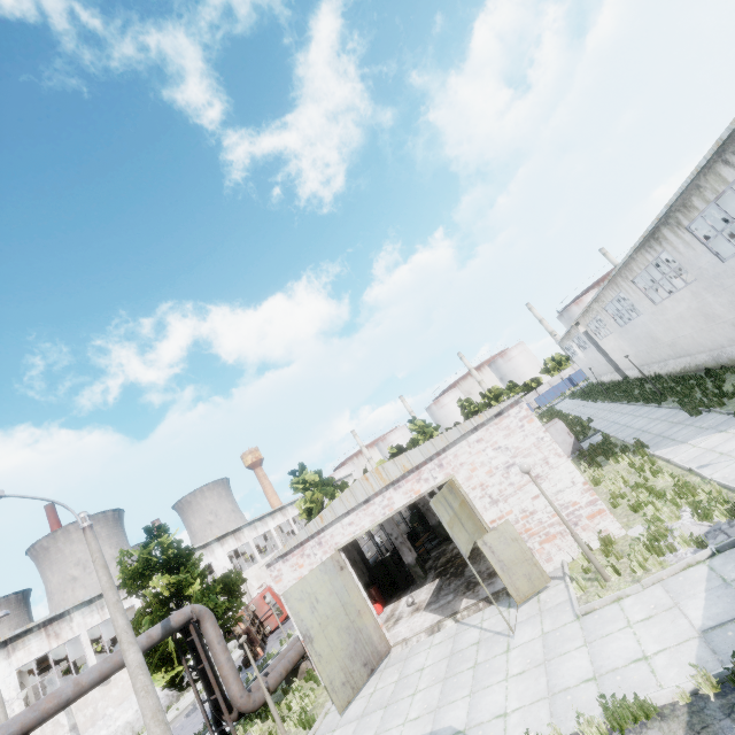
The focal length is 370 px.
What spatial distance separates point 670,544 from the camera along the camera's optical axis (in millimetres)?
8961

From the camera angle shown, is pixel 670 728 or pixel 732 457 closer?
pixel 670 728

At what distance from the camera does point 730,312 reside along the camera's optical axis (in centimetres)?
1695

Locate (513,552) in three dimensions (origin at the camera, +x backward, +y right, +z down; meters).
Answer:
(-11.15, 4.44, 5.63)

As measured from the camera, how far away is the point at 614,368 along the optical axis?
40.2 meters

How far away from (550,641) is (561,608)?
1223 mm

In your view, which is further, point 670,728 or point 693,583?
point 693,583

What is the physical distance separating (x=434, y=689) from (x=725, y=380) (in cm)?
1998

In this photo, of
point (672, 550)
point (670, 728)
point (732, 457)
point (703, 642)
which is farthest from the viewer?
point (732, 457)

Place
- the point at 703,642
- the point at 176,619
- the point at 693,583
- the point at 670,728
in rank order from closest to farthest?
1. the point at 670,728
2. the point at 703,642
3. the point at 693,583
4. the point at 176,619

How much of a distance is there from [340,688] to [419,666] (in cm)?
271

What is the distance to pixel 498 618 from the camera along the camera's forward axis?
36.4 feet

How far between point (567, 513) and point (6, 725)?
52.7 ft

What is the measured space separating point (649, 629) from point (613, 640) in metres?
0.73

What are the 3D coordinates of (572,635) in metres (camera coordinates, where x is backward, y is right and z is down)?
(-8.46, 4.72, 6.17)

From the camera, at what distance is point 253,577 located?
40.3 meters

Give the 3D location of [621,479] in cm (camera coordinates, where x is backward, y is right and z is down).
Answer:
(-1451, 1004, 442)

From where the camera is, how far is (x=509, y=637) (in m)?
9.87

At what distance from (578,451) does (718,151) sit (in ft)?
57.0

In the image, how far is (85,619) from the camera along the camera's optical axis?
88.4ft

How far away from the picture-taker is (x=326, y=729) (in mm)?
11266

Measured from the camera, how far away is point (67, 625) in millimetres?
25969
